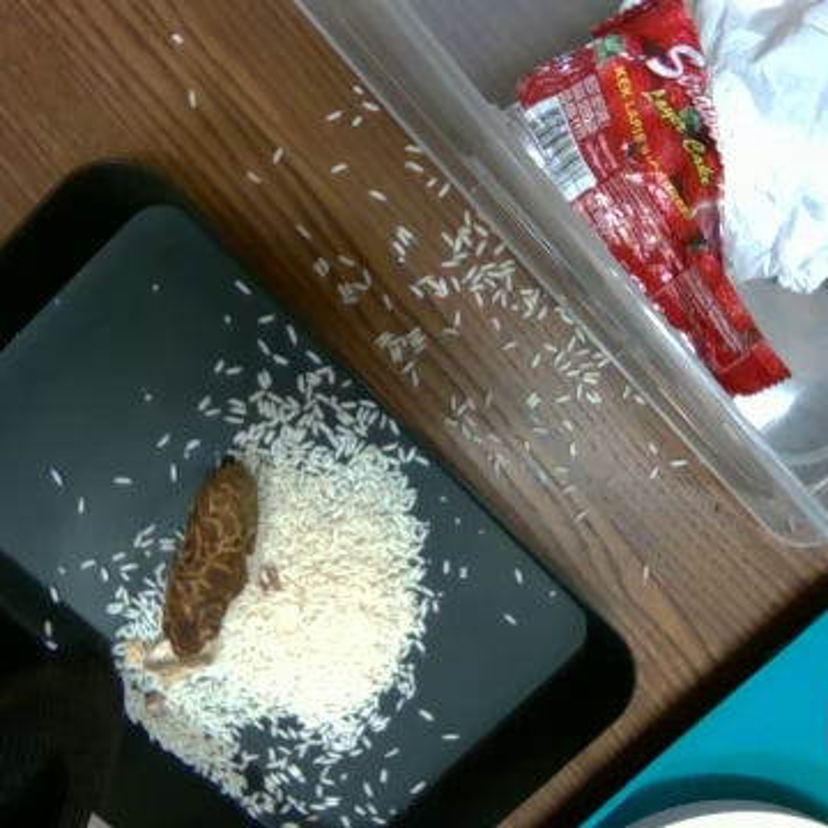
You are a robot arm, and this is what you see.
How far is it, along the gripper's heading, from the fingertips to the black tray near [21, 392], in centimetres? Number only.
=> 18.7
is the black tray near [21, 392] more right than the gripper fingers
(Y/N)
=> N.
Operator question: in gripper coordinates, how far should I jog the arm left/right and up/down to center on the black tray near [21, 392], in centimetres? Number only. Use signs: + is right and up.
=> [-17.5, -4.4]
